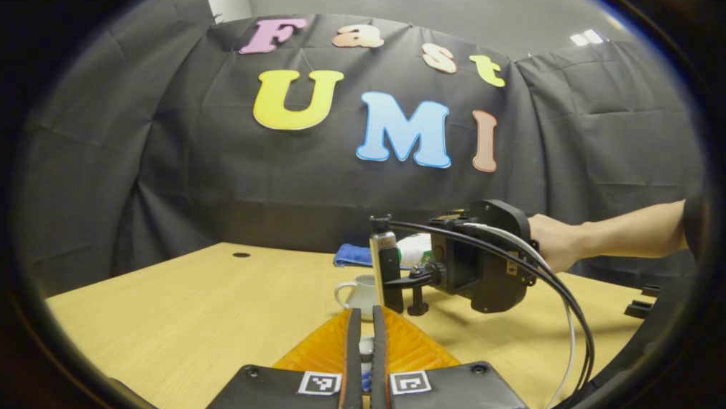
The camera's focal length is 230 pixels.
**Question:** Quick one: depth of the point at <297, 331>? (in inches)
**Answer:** Close to 11.4 in.

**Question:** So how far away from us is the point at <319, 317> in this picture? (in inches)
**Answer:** About 13.6 in from the camera.

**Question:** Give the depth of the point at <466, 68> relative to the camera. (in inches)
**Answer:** Around 36.7 in.

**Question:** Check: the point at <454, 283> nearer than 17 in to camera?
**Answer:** yes

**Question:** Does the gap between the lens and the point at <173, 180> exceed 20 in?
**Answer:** yes

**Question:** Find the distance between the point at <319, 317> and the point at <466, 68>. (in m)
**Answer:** About 1.358 m, straight-line.

